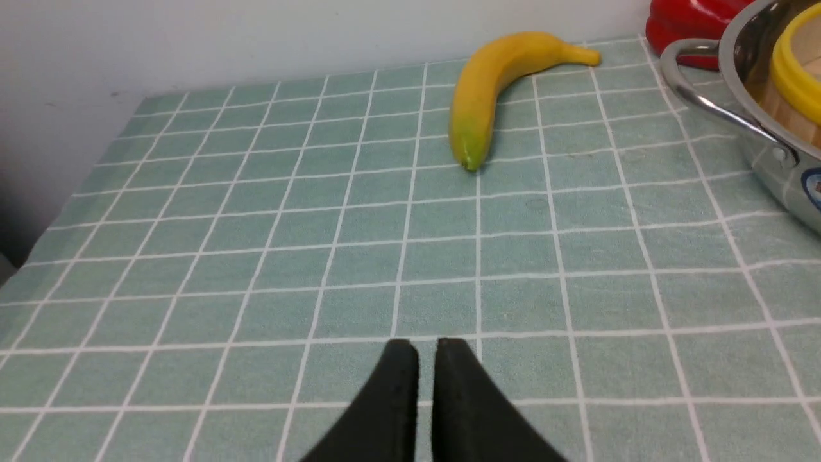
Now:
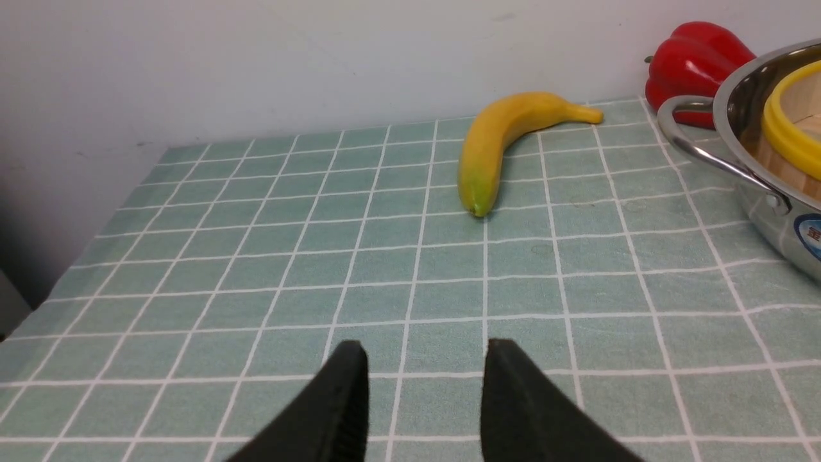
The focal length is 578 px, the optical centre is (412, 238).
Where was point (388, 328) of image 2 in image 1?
[379, 290]
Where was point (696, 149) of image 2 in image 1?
[701, 98]
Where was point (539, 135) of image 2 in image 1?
[534, 78]
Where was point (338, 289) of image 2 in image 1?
[327, 249]
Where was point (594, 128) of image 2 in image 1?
[591, 71]
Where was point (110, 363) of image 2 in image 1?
[93, 330]
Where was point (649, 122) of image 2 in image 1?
[649, 64]
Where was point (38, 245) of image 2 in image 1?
[17, 201]
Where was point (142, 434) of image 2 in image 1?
[130, 402]
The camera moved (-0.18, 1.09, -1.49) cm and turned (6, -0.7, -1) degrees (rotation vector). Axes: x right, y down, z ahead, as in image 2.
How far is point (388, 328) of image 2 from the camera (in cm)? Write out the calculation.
In image 1: (379, 290)
Lens distortion: small
Without the rotation = (379, 290) rotated by (-6, 0.7, 1) degrees = (384, 351)
Disparity in y = 351 − 328 = 23 px
Pixels from centre = 351 − 238 = 113 px
Depth = (focal length × move down − pixels from centre × move ahead) ÷ disparity = (578 × 1.09 − 113 × (-1.49)) ÷ 23 = (630.02 − (-168.37)) ÷ 23 = 798.39 ÷ 23 = 34.7 cm
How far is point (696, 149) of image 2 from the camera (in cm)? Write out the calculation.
In image 1: (701, 98)
Lens distortion: small
Without the rotation = (701, 98) rotated by (-6, 0.7, 1) degrees = (706, 165)
Disparity in y = 165 − 149 = 16 px
Pixels from centre = 165 − 238 = -73 px
Depth = (focal length × move down − pixels from centre × move ahead) ÷ disparity = (578 × 1.09 − (-73) × (-1.49)) ÷ 16 = (630.02 − 108.77) ÷ 16 = 521.25 ÷ 16 = 32.6 cm
